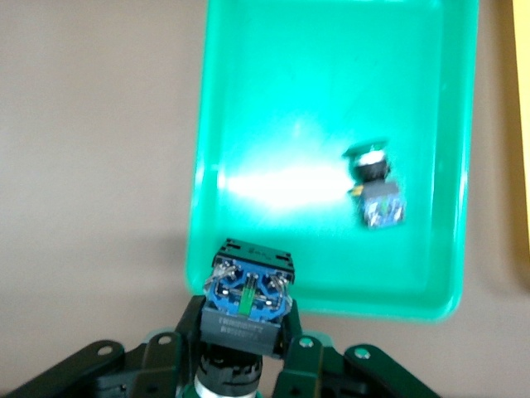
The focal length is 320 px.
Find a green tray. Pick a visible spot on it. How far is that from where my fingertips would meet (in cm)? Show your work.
Where the fingertips would meet: pixel (245, 317), depth ≈ 16.4 cm
Green tray: pixel (310, 79), depth ≈ 32.2 cm
Forward = object depth - fingertip depth = 32.2 - 16.4 = 15.8 cm
Right of the fingertips ≈ 5.4 cm
Down from the fingertips ≈ -18.2 cm
Distance = sqrt(forward^2 + right^2 + down^2) = sqrt(15.8^2 + 5.4^2 + (-18.2)^2) = 24.7 cm
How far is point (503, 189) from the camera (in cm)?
30.9
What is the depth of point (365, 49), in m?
0.321
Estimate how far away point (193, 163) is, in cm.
32.2
